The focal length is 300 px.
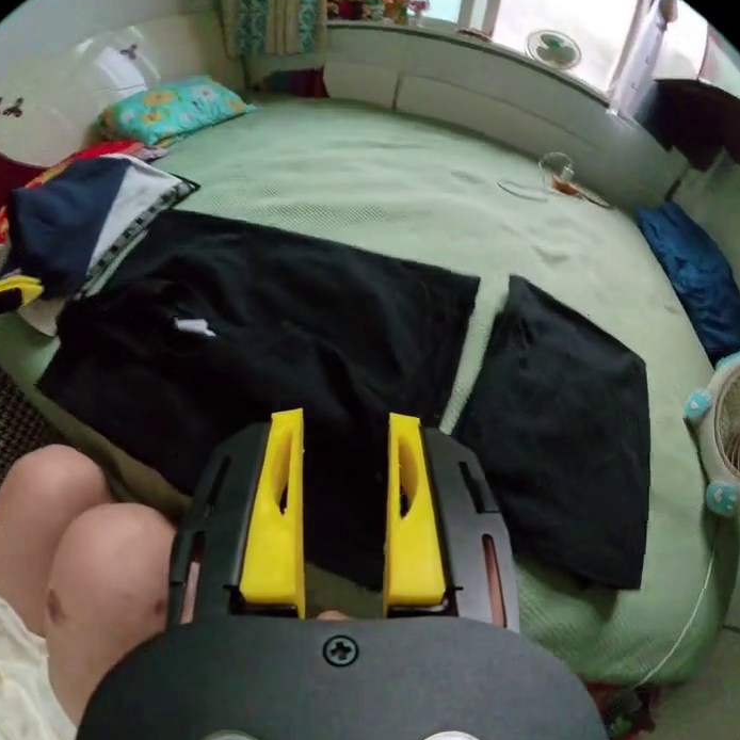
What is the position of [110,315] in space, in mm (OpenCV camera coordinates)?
(-333, -87, 296)

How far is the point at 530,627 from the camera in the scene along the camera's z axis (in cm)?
18.3

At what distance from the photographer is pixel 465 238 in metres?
0.447

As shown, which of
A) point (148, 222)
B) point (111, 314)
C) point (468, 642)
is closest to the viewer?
point (468, 642)

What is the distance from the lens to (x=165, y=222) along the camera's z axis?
0.393 meters

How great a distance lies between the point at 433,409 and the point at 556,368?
0.512 feet

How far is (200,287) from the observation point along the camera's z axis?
32.7 cm

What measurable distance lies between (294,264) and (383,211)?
20.1 cm

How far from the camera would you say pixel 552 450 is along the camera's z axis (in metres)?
0.246

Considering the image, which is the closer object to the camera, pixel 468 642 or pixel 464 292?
pixel 468 642

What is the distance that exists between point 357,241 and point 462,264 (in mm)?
148

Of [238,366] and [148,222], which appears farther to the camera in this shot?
[148,222]

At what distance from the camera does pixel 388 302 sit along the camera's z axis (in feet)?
1.063

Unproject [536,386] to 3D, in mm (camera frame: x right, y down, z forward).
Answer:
(170, 11, 278)

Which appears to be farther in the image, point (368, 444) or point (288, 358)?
point (288, 358)

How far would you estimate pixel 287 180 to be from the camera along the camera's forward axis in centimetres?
50.3

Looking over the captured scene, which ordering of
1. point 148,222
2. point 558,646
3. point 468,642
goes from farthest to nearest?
point 148,222, point 558,646, point 468,642

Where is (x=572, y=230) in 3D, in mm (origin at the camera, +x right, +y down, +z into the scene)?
(476, -347, 585)

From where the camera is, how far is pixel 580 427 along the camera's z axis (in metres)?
0.263

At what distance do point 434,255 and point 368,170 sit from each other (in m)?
0.327

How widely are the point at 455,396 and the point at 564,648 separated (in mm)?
295

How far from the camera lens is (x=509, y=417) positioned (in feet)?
0.831

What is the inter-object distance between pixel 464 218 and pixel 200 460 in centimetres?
54.2
